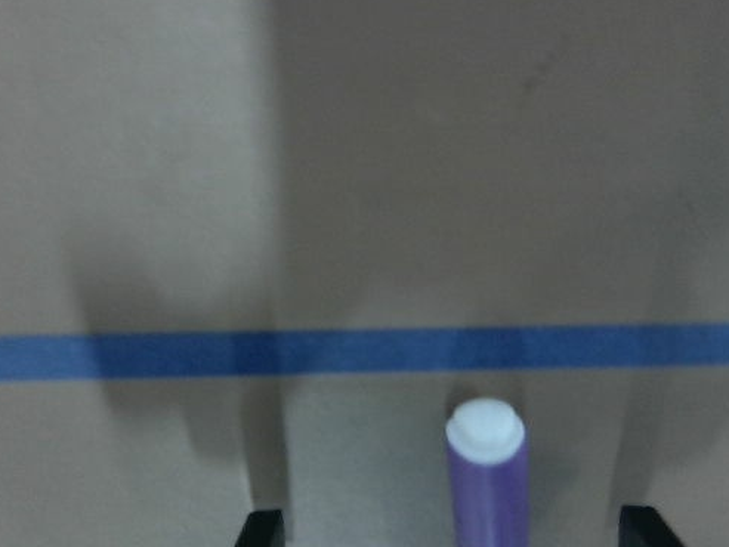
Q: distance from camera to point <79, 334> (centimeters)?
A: About 13.0cm from the camera.
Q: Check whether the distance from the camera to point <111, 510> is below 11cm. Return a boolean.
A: False
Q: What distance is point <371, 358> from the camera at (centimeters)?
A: The camera is 13.4cm from point <371, 358>.
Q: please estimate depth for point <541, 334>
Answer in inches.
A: Close to 5.2in.
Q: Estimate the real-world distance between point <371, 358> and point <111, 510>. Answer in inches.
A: Just about 2.6in.
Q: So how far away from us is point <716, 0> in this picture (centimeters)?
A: Estimated at 10.7cm.
